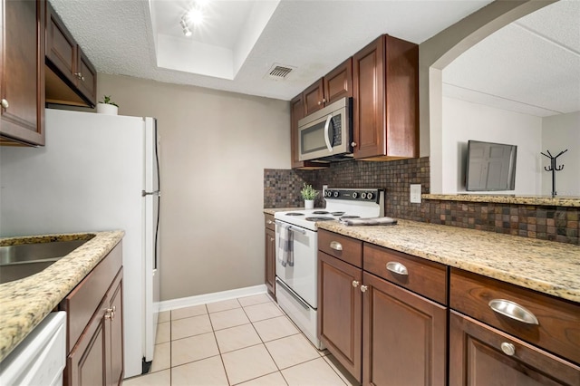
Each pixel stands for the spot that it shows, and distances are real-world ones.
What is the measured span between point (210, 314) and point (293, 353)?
3.13 ft

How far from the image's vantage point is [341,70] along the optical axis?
80.0 inches

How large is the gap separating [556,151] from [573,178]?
1.53 ft

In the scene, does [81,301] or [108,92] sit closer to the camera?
[81,301]

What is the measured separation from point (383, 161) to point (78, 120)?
2.10m

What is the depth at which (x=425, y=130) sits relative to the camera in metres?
1.73

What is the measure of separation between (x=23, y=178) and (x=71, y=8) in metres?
1.02

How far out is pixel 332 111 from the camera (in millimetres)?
2082

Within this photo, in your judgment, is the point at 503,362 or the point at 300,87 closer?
the point at 503,362

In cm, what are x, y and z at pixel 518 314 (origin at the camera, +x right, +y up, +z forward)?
(65, -35, 71)

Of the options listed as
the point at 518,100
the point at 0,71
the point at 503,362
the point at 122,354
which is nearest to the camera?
the point at 503,362

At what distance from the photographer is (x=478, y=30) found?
144 centimetres

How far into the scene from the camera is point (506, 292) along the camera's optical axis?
739 millimetres

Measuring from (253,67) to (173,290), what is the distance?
2.23m

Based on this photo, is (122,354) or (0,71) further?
(122,354)

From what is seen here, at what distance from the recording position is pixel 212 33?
7.06ft

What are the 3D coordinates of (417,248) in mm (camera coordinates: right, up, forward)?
(520, -228, 1013)

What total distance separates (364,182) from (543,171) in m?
3.84

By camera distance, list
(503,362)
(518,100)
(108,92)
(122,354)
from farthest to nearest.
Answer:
(518,100)
(108,92)
(122,354)
(503,362)

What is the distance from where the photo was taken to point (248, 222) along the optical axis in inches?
109

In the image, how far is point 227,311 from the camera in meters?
2.40

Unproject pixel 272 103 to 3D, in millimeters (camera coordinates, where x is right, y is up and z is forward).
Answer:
(-206, 1041, 2889)

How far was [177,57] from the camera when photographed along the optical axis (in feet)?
7.22
